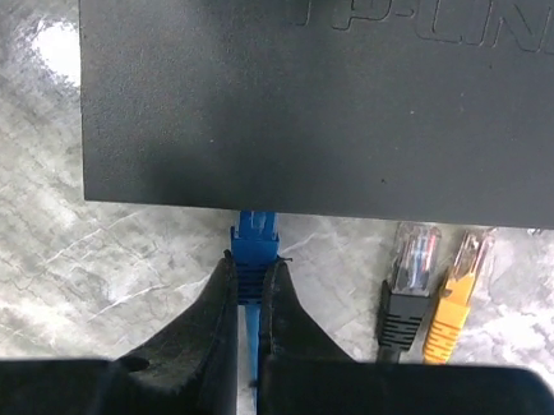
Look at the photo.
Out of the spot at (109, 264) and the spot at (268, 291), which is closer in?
the spot at (268, 291)

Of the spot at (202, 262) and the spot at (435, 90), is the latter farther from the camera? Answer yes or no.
no

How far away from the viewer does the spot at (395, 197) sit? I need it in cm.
roughly 12.5 cm

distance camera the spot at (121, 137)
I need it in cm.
roughly 11.4 cm

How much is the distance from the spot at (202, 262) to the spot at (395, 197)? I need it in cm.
roughly 6.3 cm

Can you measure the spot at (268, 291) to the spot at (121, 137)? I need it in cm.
roughly 4.8 cm

